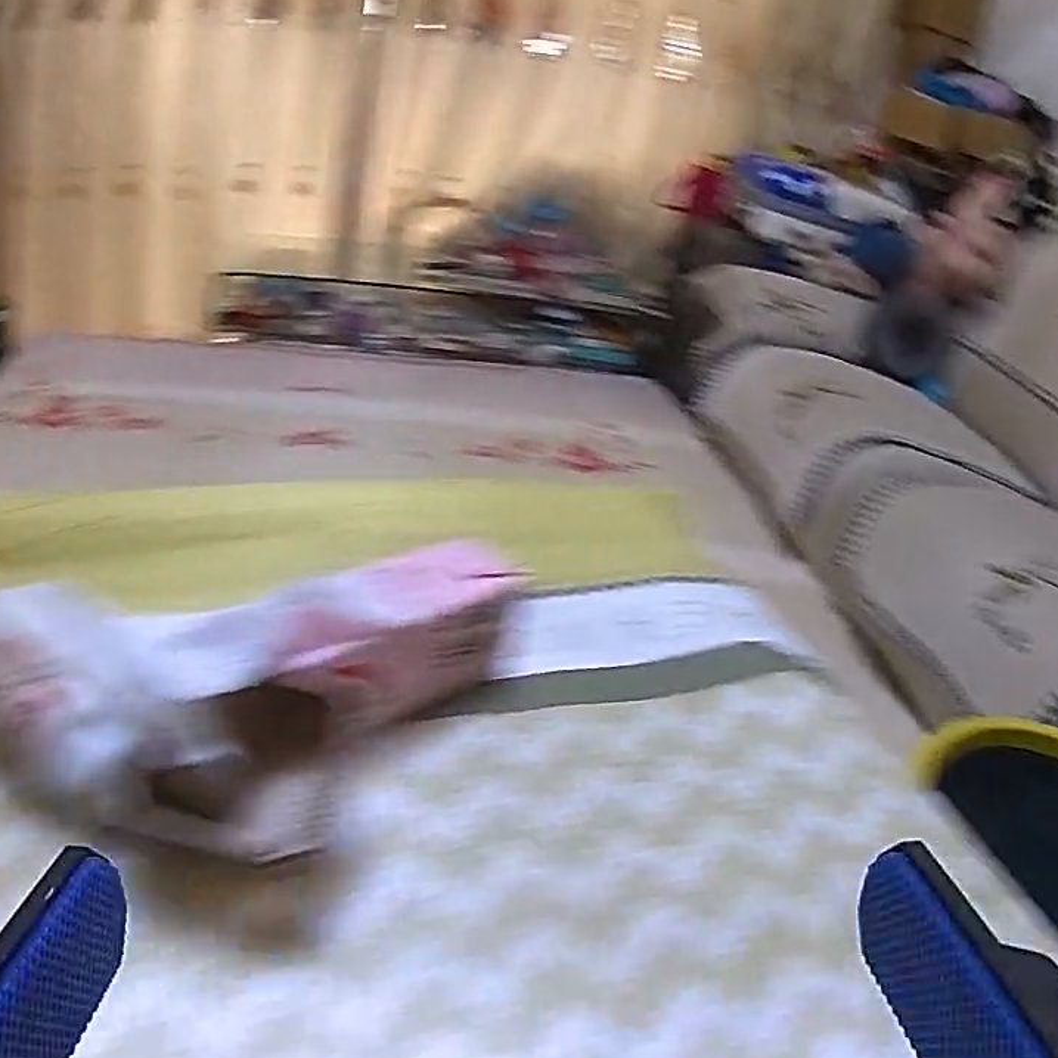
Input: Is the pink carton located at (387,641)'s width under 2 inches? (yes/no)
Output: No
Input: How far does the pink carton located at (387,641) lie from the point of view of this shot?
Output: About 13 inches
